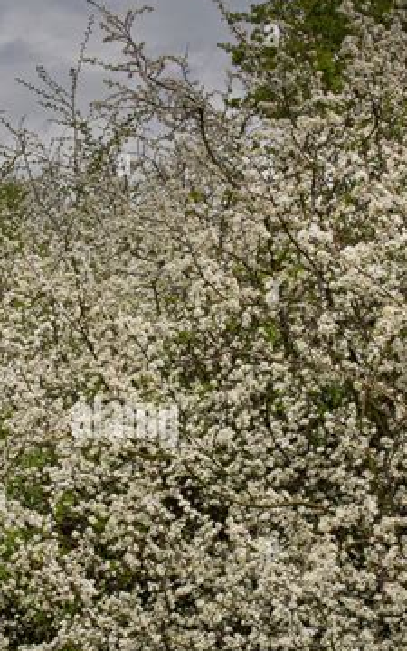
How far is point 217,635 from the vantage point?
507 centimetres

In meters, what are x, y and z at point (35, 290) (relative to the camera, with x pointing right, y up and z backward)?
(-0.97, 0.20, -7.68)

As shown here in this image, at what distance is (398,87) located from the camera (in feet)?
23.0

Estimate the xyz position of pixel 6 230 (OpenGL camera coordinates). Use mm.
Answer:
(-2125, 1021, -14397)

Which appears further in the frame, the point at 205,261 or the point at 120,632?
the point at 205,261

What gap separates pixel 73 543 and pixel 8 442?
71 centimetres

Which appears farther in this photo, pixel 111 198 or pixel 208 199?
pixel 111 198

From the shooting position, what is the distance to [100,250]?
10.0 metres

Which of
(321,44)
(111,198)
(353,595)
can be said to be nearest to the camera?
(353,595)

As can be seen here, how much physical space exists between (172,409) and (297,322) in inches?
26.9

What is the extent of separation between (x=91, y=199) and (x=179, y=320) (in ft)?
14.4

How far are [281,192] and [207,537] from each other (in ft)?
5.70

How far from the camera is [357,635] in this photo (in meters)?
4.53

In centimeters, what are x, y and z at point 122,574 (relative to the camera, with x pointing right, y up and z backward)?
(-34, -103, -547)

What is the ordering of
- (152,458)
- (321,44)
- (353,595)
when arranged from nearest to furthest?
1. (353,595)
2. (152,458)
3. (321,44)

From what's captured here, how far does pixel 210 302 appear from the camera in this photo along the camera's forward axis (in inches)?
245

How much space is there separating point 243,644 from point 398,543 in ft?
2.35

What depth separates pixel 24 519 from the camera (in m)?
5.77

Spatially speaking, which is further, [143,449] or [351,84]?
[351,84]

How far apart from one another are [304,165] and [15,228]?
8293mm

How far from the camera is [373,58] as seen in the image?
279 inches

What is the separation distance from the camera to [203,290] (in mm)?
6177

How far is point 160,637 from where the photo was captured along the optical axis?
5.00 metres
